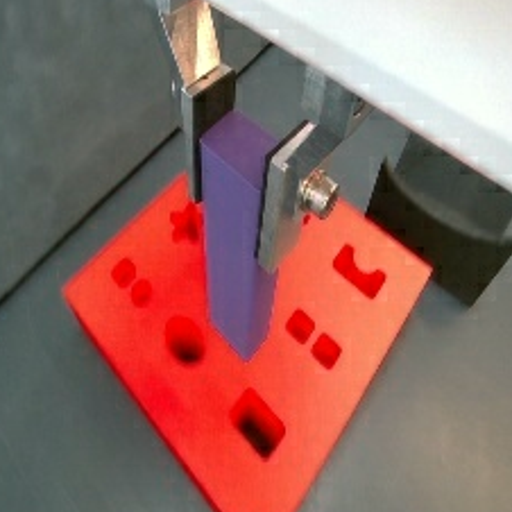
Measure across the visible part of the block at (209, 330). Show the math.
Physical span ≈ 23.7 cm
Endpoints: (89, 261), (351, 413)
Span in pixels = √((351 - 89)² + (413 - 261)²) = 303 px
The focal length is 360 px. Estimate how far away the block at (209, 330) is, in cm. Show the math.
Distance = focal length × physical span / span in pixels = 360 × 23.7 / 303 = 28.2 cm
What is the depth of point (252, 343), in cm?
19.9
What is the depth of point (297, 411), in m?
0.25
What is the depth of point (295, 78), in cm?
51.0
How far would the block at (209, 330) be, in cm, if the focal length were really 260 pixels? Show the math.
Distance = focal length × physical span / span in pixels = 260 × 23.7 / 303 = 20.3 cm
